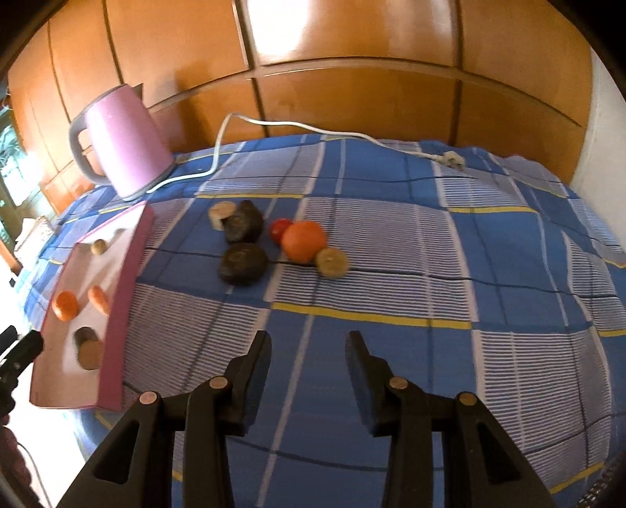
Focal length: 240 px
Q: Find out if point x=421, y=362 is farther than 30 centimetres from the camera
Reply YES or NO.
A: NO.
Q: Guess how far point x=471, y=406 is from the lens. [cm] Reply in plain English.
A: From the lens, point x=471, y=406 is about 5.5 centimetres away.
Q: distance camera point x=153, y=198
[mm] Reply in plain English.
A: The depth of point x=153, y=198 is 356 millimetres.
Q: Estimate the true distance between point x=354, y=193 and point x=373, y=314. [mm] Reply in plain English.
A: The 3D distance between point x=354, y=193 and point x=373, y=314 comes to 163 millimetres.
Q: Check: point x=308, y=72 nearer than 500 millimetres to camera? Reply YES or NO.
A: YES.
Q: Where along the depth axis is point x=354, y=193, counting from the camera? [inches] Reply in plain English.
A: The distance from the camera to point x=354, y=193 is 10.9 inches.
